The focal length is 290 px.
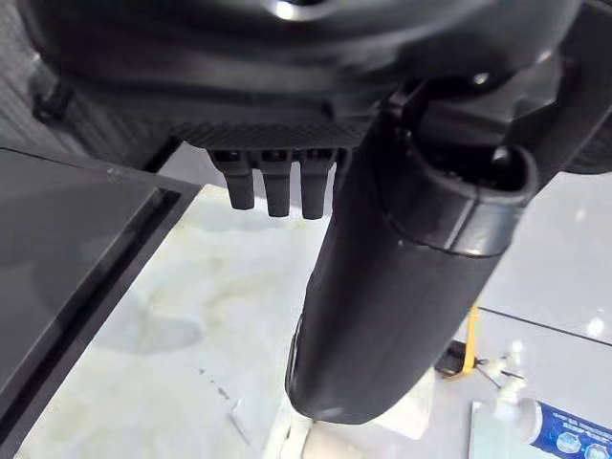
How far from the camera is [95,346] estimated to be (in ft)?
0.670

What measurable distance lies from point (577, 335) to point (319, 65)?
90.3 centimetres

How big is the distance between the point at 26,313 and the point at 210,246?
0.145 metres

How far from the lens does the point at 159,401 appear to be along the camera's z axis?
0.183 metres

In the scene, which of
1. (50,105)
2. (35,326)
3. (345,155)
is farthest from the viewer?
(50,105)

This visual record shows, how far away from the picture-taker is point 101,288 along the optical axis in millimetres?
234

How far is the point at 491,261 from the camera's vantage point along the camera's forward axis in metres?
0.048

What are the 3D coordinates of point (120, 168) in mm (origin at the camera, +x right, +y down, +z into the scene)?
(-211, -77, 306)

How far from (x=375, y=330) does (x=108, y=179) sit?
0.342 metres

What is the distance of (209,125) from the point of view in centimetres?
6.7

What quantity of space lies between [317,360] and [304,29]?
0.206 ft

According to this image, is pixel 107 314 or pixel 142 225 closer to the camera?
pixel 107 314

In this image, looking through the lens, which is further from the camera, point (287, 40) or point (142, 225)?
point (142, 225)

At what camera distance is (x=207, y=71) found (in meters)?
0.043

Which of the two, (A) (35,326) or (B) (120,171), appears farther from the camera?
(B) (120,171)

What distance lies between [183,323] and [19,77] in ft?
2.529

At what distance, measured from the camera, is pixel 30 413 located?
0.597 feet

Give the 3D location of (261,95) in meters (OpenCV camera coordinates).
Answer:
(-0.010, -0.024, 0.047)

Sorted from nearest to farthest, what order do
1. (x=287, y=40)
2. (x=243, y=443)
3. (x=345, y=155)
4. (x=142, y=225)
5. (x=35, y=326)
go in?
(x=287, y=40) < (x=345, y=155) < (x=243, y=443) < (x=35, y=326) < (x=142, y=225)

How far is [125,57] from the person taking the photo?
0.041 m

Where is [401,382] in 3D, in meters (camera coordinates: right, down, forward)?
(0.018, 0.032, 0.067)

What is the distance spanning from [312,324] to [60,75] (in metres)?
0.062

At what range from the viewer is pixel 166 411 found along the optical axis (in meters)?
0.180
